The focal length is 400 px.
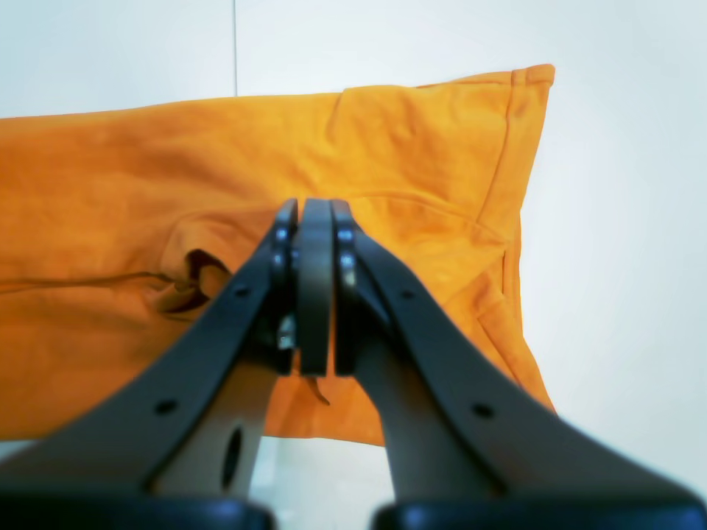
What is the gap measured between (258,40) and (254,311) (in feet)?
0.693

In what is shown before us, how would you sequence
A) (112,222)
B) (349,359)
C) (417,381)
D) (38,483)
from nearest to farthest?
(38,483), (417,381), (349,359), (112,222)

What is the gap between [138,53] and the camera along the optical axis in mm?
226

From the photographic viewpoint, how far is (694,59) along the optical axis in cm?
24.9

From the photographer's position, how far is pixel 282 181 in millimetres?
195

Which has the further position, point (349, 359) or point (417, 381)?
point (349, 359)

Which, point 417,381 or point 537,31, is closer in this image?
point 417,381

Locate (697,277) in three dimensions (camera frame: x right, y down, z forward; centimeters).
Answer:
(19.0, 0.7, 23.7)

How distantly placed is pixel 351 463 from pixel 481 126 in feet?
0.608

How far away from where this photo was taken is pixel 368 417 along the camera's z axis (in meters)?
0.209

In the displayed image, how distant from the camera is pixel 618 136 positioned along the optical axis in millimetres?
242

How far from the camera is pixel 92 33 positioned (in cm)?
22.5

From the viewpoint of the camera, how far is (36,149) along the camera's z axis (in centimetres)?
18.7

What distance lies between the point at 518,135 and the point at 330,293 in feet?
0.531

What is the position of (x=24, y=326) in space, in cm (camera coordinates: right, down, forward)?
(-15.8, 3.0, 18.2)

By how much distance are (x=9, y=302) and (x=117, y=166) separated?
3.25 inches

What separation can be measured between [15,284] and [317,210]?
17.1cm

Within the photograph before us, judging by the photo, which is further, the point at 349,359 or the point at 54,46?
the point at 54,46

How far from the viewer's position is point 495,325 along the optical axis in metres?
0.206

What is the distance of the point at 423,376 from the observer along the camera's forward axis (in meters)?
0.065

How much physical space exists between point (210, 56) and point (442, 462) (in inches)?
9.66

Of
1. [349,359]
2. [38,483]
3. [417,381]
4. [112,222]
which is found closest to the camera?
[38,483]

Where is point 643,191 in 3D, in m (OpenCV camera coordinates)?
(0.163, -0.041, 0.239)
